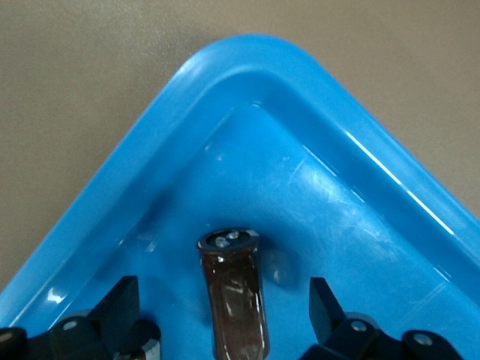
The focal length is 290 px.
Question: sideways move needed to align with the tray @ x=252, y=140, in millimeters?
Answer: 15 mm to the right

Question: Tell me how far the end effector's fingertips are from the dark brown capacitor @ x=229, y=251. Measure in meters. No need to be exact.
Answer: 0.05 m

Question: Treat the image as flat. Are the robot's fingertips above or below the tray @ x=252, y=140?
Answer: below

